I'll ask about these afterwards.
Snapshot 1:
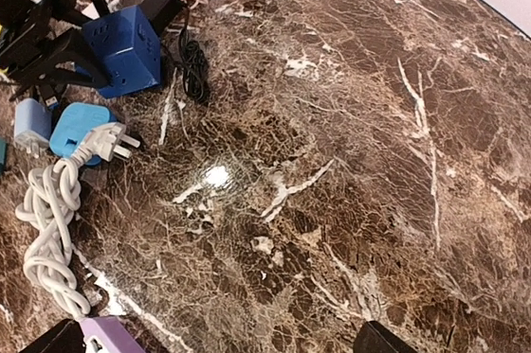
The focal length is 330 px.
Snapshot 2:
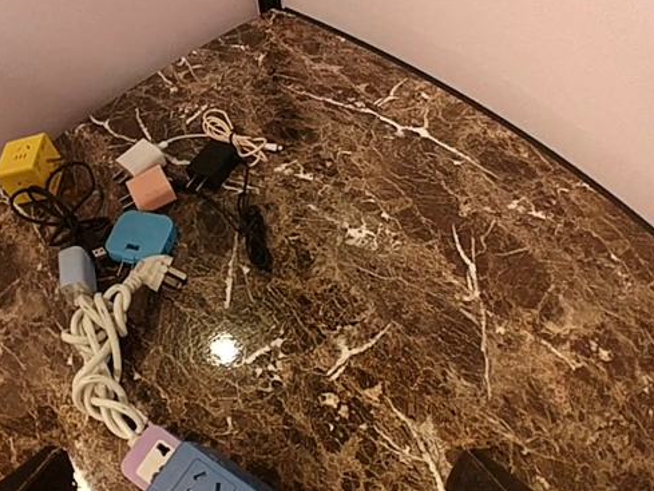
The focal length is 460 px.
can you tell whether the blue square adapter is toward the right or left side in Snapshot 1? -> left
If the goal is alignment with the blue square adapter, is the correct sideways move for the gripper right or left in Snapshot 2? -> left
